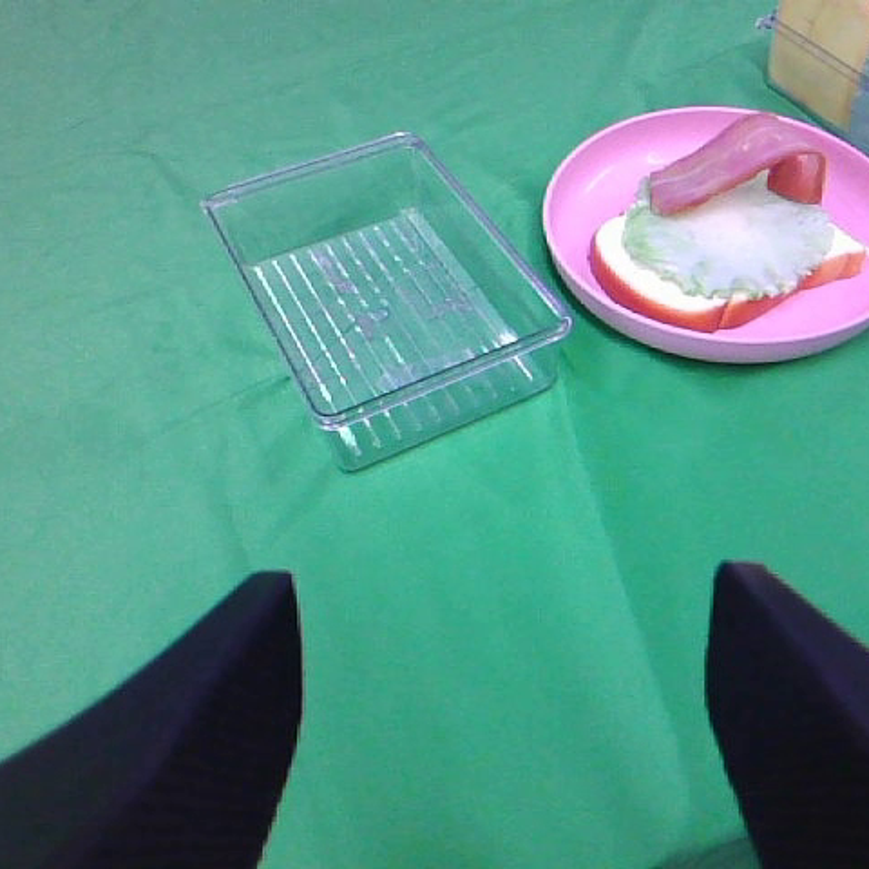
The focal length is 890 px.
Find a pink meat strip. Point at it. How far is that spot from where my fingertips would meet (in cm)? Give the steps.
Where the fingertips would meet: at (499, 629), depth ≈ 12.1 cm
Pink meat strip: at (754, 143), depth ≈ 50.7 cm
Forward = object depth - fingertip depth = 50.7 - 12.1 = 38.6 cm
Right of the fingertips ≈ 14.4 cm
Down from the fingertips ≈ -17.3 cm
Total distance = √(forward² + right² + down²) = √(38.6² + 14.4² + (-17.3)²) = 44.7 cm
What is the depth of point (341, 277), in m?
0.530
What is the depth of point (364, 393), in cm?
47.0
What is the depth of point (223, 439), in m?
0.452
